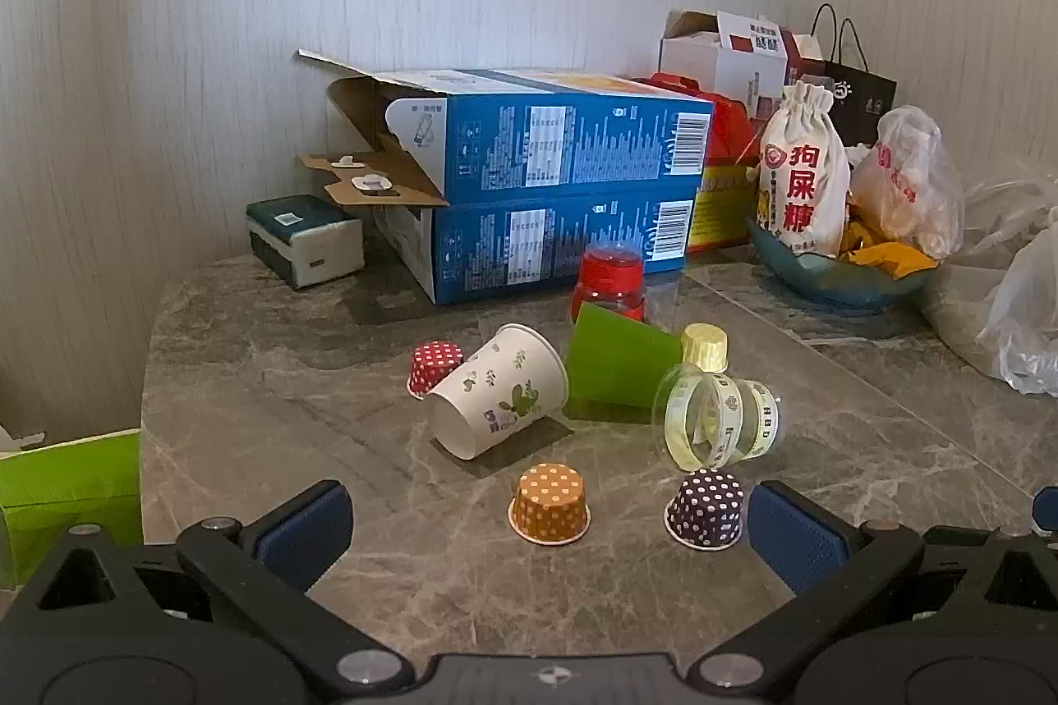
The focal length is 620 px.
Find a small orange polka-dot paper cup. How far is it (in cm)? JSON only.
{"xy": [550, 514], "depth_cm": 32.2}
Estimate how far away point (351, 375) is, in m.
0.459
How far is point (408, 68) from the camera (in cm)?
67.4
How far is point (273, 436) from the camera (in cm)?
38.9
